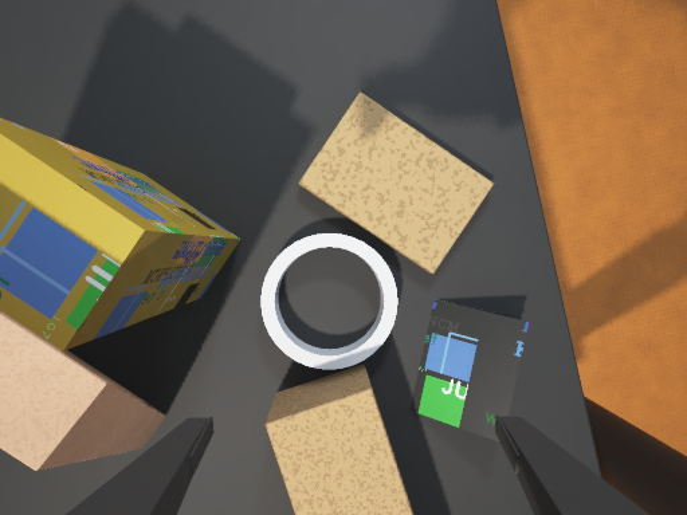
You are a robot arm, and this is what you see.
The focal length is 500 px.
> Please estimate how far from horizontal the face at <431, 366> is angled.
29°
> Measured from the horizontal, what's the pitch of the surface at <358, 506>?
0°
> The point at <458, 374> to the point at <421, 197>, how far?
13.0 cm
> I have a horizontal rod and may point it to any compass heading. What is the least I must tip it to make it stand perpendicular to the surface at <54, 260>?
90°
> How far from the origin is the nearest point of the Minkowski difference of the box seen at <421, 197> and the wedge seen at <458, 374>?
2.0 cm
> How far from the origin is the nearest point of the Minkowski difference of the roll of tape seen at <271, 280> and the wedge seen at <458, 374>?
2.9 cm
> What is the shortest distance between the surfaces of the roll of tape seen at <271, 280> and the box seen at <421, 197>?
0.9 cm
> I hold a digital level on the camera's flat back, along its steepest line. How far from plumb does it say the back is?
88°
